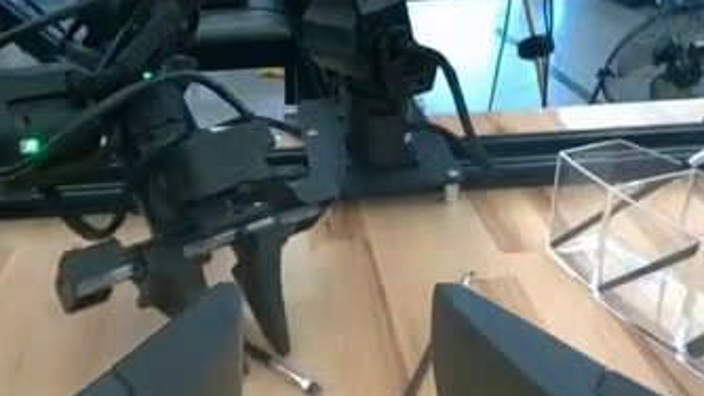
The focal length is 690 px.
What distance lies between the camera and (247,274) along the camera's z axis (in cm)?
40.4

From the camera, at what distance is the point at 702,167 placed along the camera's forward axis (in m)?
0.631

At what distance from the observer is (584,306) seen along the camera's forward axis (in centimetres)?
45.9

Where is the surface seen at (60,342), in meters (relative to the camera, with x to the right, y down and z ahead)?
(-0.186, 0.092, 0.417)

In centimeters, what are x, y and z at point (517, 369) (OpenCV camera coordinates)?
(1.8, 1.9, 7.9)

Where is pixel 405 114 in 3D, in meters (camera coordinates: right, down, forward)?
(0.043, -0.070, 0.581)

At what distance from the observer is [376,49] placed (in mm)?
533

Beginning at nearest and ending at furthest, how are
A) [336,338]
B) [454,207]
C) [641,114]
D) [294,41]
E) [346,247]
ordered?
[336,338] < [346,247] < [454,207] < [641,114] < [294,41]

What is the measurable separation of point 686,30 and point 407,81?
2537mm

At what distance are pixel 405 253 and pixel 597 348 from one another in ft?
0.487

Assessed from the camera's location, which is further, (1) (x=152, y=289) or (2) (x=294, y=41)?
(2) (x=294, y=41)

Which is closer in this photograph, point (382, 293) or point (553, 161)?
point (382, 293)

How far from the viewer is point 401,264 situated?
1.638 feet

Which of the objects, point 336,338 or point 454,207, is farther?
point 454,207

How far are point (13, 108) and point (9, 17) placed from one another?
151mm

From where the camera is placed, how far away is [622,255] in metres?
0.470

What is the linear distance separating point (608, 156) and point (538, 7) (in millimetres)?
784

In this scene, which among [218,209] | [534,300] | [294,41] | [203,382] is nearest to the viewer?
[203,382]

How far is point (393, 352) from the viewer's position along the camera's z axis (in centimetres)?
41.5

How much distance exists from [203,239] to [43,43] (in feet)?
0.560

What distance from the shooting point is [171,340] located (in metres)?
0.080

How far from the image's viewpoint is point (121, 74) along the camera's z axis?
1.250 ft

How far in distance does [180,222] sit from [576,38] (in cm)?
371.4
